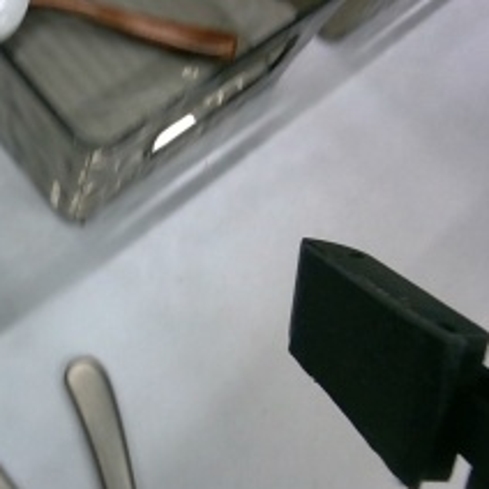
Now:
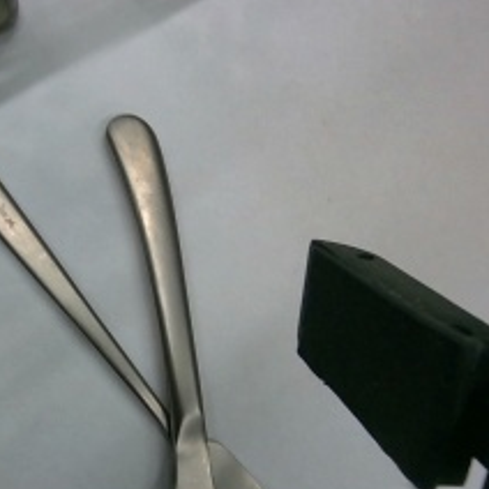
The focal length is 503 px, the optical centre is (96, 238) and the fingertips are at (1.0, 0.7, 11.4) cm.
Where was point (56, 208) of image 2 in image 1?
[23, 452]
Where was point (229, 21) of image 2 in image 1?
[167, 253]
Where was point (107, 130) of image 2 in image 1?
[65, 373]
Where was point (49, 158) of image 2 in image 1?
[16, 402]
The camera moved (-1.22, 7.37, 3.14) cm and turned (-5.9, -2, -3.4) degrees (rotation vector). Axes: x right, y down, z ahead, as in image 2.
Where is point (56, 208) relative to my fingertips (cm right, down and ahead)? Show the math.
In image 1: (23, 452)
Lens distortion: small
With the camera's turn undone = (23, 452) rotated by (5.9, 2, 3.4) degrees = (33, 388)
Shift in y = 388 - 208 = 180 px
Pixels from centre = 388 - 238 = 150 px
Depth = (focal length · move down - pixels from centre · move ahead) / shift = (503 · 7.37 - 150 · 3.14) / 180 = (3707.11 - 471) / 180 = 3236.11 / 180 = 18.0 cm
Right of the camera = (x - centre x) · depth / focal length = (56 - 96) · 18.0 / 503 = -1.4 cm
Down from the camera = (y - centre y) · depth / focal length = (208 - 238) · 18.0 / 503 = -1.1 cm
Offset = (right, down, depth) - fingertips = (-1.4, -1.1, 18.0) - (1.0, 0.7, 11.4) = (-2.4, -1.8, 6.6) cm
Between the fingers? no
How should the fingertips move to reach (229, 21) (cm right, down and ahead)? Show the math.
In image 1: (167, 253)
Lens distortion: small
With the camera's turn undone = (167, 253) rotated by (5.9, 2, 3.4) degrees = (186, 206)
Shift in y = 206 - 21 = 185 px
Pixels from centre = 206 - 238 = -32 px
Depth = (focal length · move down - pixels from centre · move ahead) / shift = (503 · 7.37 - (-32) · 3.14) / 185 = (3707.11 - (-100.48)) / 185 = 3807.59 / 185 = 20.6 cm
Right of the camera = (x - centre x) · depth / focal length = (229 - 96) · 20.6 / 503 = 5.4 cm
Down from the camera = (y - centre y) · depth / focal length = (21 - 238) · 20.6 / 503 = -8.9 cm
Offset = (right, down, depth) - fingertips = (5.4, -8.9, 20.6) - (1.0, 0.7, 11.4) = (4.4, -9.6, 9.2) cm
Between the fingers? no
